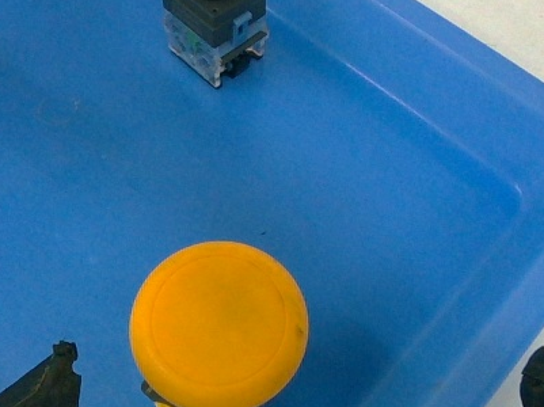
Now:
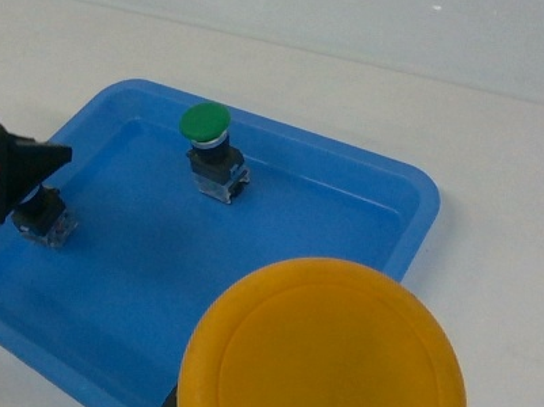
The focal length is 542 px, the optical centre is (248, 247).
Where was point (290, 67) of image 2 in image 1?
out of view
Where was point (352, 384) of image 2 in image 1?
moved
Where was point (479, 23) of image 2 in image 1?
out of view
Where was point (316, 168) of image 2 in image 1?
[392, 66]
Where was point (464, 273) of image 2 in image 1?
out of view
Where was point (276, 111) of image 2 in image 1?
out of view
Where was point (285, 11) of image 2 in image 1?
out of view
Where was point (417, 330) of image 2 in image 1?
moved
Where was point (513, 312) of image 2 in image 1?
out of view
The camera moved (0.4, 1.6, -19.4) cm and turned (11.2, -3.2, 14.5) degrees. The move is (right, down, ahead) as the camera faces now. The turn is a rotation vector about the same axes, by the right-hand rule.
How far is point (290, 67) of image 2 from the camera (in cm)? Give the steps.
Same point in image 1: out of view, so can't triangulate
Estimated depth: about 53.5 cm
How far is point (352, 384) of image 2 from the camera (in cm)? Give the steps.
Same point in image 1: it moved, so can't triangulate
Estimated depth: about 7.0 cm
